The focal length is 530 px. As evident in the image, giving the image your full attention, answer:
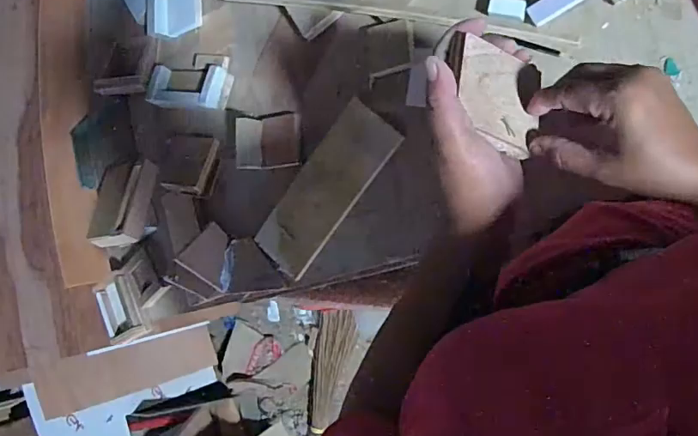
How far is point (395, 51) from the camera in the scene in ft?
1.998

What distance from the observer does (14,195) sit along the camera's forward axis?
3.802 feet

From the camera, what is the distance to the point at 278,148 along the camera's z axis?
0.678m

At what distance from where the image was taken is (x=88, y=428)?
47.18 inches

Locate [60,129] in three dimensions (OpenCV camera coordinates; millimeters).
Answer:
(-804, -220, 1277)

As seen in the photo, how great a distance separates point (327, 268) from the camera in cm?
67.5

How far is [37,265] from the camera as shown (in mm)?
1127

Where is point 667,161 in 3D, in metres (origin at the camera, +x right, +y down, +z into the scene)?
(0.190, -0.033, 0.276)

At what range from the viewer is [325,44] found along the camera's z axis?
0.655 meters

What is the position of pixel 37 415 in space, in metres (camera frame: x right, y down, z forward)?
(-0.815, 0.488, 1.098)

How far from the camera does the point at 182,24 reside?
0.757 meters

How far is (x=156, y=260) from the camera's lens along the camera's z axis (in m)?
0.804

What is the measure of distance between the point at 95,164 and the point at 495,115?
29.86 inches
